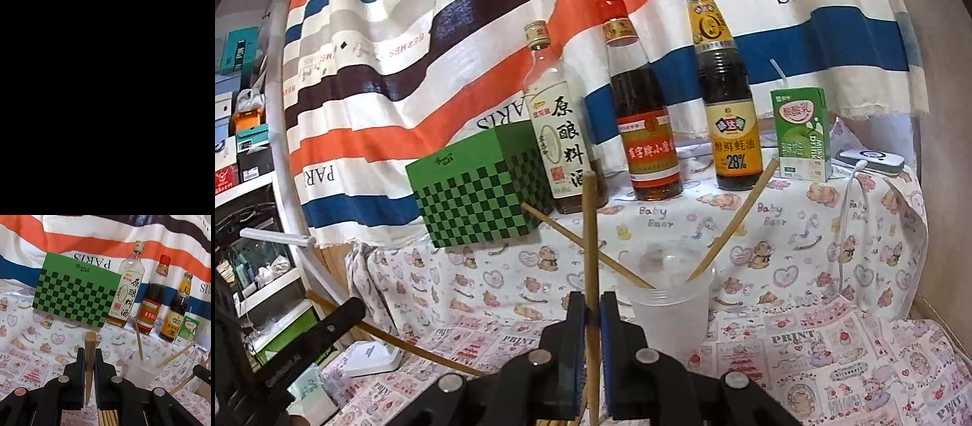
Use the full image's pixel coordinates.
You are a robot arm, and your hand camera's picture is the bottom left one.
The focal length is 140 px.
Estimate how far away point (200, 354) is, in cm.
40.8
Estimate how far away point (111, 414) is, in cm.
23.1
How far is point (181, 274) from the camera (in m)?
0.37
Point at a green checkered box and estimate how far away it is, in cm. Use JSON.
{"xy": [77, 296], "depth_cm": 30.1}
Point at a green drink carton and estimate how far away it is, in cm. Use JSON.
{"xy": [188, 330], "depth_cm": 40.9}
